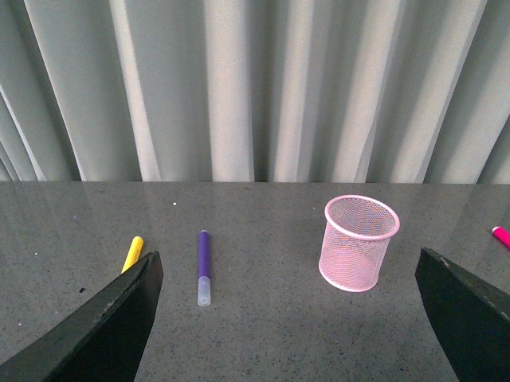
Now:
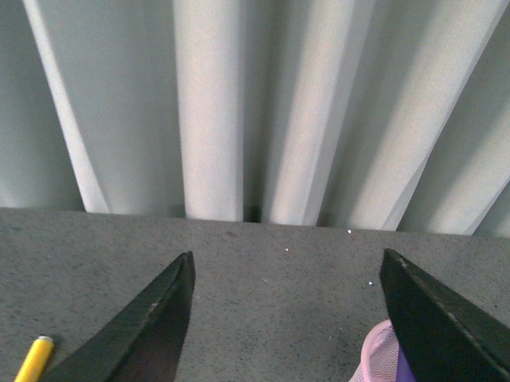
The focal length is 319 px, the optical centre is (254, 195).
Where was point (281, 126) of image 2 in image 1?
[276, 109]
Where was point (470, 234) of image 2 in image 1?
[420, 182]
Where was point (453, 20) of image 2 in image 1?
[373, 33]
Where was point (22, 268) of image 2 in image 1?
[112, 210]
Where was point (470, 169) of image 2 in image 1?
[409, 131]
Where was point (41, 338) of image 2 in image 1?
[136, 237]
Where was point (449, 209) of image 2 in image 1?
[401, 164]
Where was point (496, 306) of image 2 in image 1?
[432, 219]
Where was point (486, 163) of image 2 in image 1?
[418, 125]
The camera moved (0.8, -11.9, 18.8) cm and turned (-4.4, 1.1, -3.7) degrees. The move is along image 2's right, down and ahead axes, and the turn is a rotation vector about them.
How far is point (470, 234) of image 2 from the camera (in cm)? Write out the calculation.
Same point in image 1: (420, 182)
Lens distortion: small
With the camera's turn undone = (420, 182) rotated by (4.4, -1.1, 3.7) degrees = (414, 168)
Parallax in y = 168 - 234 = -66 px
Pixels from centre = 168 - 195 = -27 px
Depth = (focal length * move down - pixels from centre * move ahead) / parallax = (319 * (-11.9) - (-27) * 18.8) / (-66) = (-3796.1 - (-507.6)) / (-66) = -3288.5 / (-66) = 49.8 cm
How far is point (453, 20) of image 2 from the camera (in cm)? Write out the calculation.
Same point in image 1: (373, 33)
Lens distortion: small
With the camera's turn undone = (373, 33) rotated by (4.4, -1.1, 3.7) degrees = (382, 11)
Parallax in x = 382 - 453 = -71 px
Pixels from centre = 382 - 254 = 128 px
Depth = (focal length * move right - pixels from centre * move ahead) / parallax = (319 * 0.8 - 128 * 18.8) / (-71) = (255.2 - 2406.4) / (-71) = -2151.2 / (-71) = 30.3 cm
